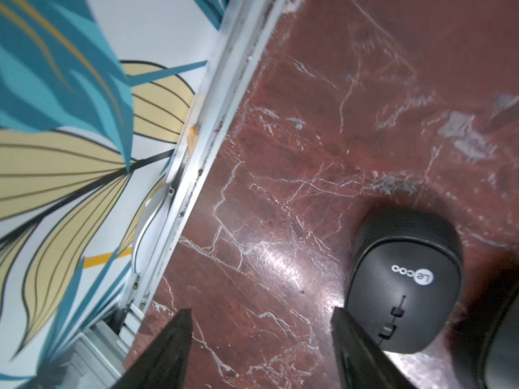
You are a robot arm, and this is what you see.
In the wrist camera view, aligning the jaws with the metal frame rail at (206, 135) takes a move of 5.1 centimeters left and 4.1 centimeters up.
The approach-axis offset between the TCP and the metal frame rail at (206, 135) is 14.5 centimeters.
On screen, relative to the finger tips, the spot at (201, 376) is lower.
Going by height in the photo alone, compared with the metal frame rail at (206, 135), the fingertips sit lower.
